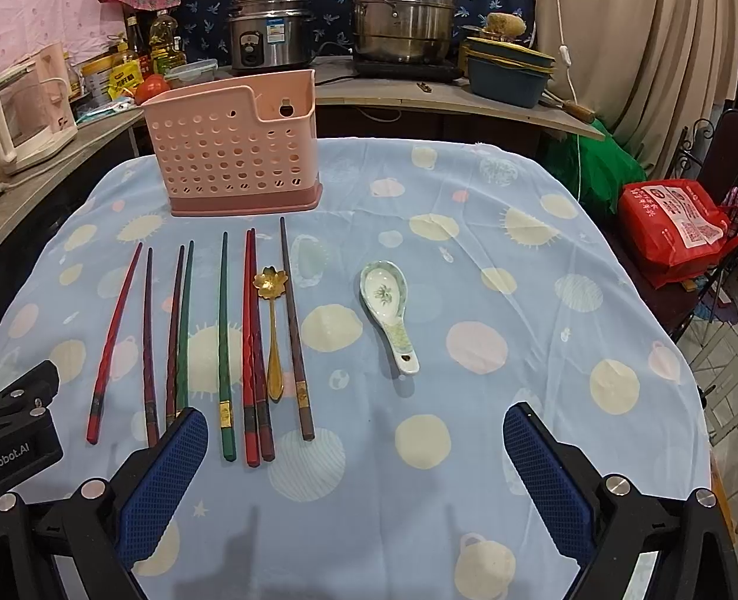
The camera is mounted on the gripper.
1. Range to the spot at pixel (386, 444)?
Roughly 21 centimetres
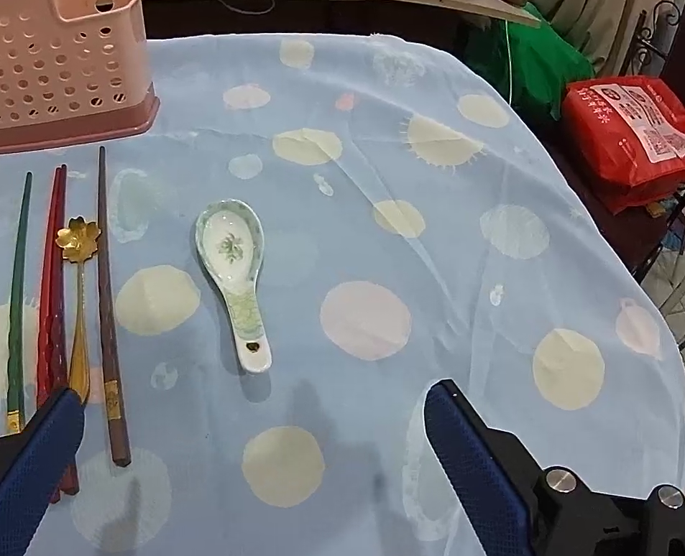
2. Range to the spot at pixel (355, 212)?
Roughly 28 centimetres
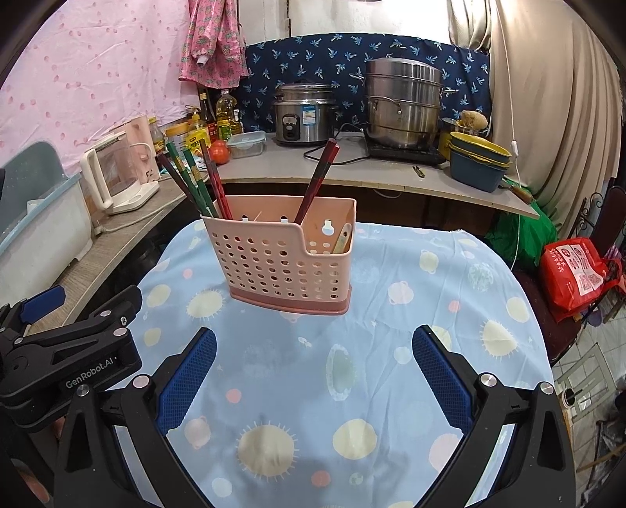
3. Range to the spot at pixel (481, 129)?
Roughly 67 centimetres
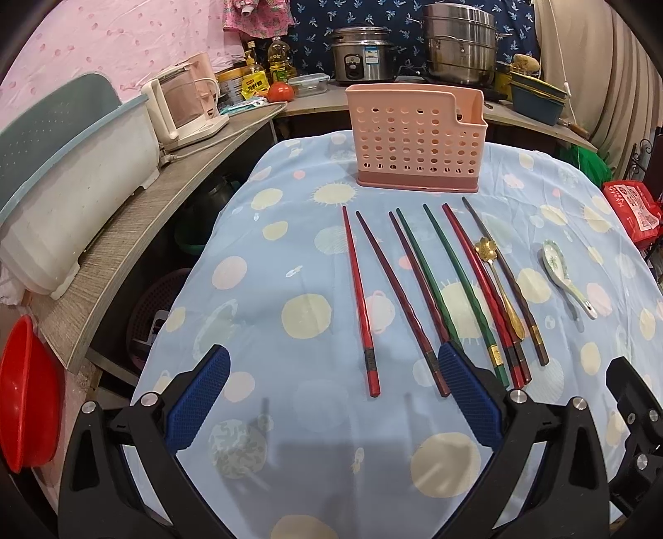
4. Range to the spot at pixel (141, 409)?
Roughly 6 centimetres
